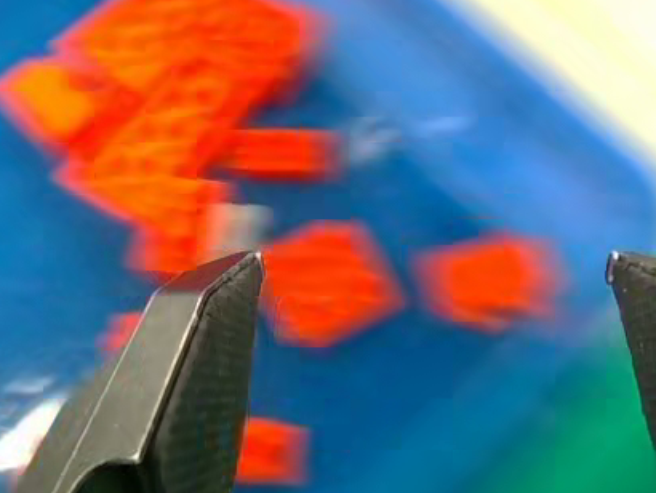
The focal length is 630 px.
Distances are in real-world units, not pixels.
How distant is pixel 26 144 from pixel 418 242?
131 millimetres

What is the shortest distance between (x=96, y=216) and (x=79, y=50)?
61mm

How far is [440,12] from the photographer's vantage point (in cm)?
22.5

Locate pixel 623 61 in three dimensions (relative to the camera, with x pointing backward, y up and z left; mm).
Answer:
(-221, 67, -106)

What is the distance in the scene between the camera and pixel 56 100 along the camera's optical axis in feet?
0.688

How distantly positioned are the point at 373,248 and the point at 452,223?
0.084 ft

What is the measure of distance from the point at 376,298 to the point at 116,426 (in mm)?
129

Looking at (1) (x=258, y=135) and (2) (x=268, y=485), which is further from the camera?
(1) (x=258, y=135)

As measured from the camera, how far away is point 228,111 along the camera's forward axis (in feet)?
0.677

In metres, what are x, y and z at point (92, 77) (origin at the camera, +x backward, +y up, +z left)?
(-0.211, 0.057, 0.079)

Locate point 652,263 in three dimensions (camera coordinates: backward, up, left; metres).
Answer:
(-0.090, -0.002, -0.047)

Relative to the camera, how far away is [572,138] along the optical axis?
0.666 feet

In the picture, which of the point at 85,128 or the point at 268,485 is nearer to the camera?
the point at 268,485

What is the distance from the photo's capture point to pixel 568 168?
0.198 metres

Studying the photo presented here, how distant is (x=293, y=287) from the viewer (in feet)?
0.618

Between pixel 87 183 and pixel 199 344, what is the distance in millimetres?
147

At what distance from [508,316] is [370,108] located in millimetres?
83

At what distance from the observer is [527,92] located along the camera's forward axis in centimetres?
21.1

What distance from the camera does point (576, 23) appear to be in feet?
0.747

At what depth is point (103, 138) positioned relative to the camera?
20.6 centimetres
